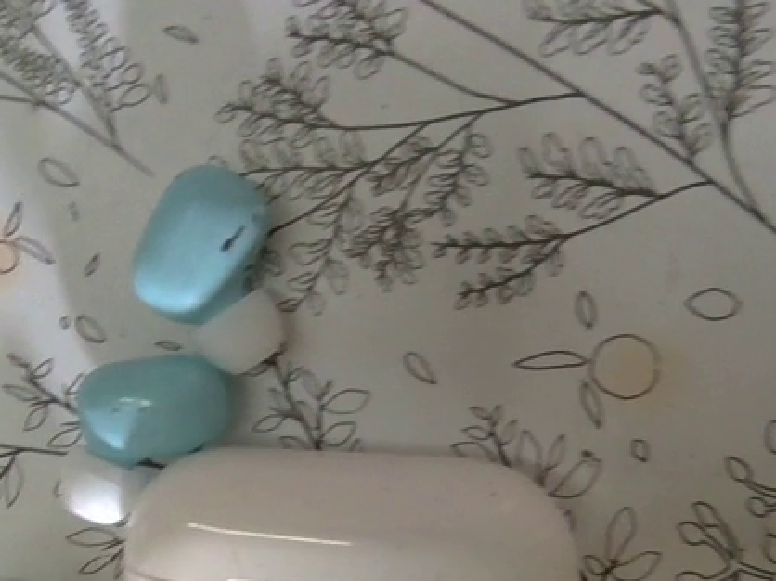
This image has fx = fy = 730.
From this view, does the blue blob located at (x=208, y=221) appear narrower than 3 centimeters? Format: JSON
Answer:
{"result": true}
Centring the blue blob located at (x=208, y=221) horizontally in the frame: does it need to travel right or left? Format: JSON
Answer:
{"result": "right"}
